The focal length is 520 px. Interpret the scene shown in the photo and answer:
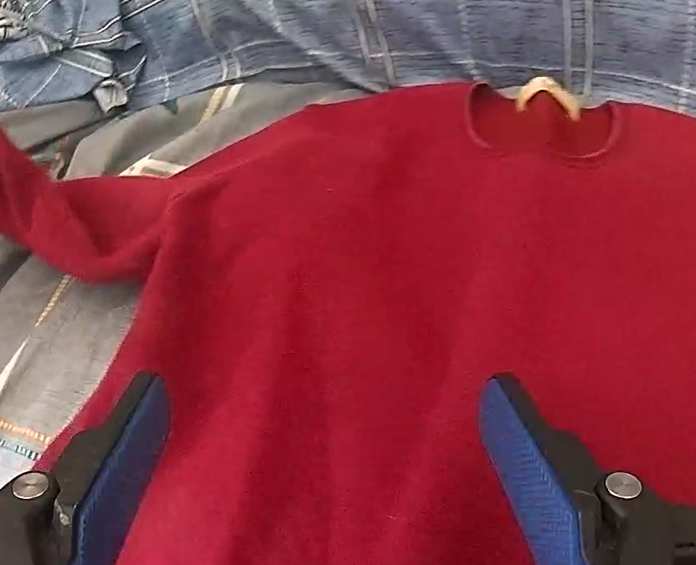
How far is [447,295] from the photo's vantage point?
0.189 metres

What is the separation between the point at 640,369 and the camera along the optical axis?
15.1 centimetres

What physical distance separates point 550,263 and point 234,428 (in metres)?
0.131

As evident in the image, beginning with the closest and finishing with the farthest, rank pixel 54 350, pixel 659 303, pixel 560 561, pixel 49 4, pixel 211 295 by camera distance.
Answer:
pixel 560 561
pixel 659 303
pixel 211 295
pixel 54 350
pixel 49 4

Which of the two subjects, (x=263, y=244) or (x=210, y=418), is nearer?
(x=210, y=418)

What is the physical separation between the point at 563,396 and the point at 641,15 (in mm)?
251

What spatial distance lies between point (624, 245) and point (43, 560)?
8.20 inches

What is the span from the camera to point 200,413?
0.177 metres

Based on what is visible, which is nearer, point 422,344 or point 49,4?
point 422,344

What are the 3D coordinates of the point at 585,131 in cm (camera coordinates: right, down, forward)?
(12.8, -7.8, 24.5)

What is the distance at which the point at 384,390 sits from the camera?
17.0 centimetres

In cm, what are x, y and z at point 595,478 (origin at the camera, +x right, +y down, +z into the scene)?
(4.3, 3.4, 7.7)

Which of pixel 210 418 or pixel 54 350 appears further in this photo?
pixel 54 350

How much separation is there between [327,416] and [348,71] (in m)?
0.287

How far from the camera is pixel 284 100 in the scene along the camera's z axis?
358 mm

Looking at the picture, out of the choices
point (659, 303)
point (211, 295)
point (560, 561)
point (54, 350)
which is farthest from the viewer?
point (54, 350)

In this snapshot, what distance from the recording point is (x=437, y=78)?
1.139 feet

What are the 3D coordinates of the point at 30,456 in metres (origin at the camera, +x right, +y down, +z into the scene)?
(-0.149, 0.087, 0.202)

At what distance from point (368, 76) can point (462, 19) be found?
8.9 cm

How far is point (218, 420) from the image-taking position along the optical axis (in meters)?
0.173

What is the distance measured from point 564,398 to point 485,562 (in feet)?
0.187

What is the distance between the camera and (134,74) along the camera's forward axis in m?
0.436

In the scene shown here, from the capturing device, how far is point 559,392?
15.4 cm
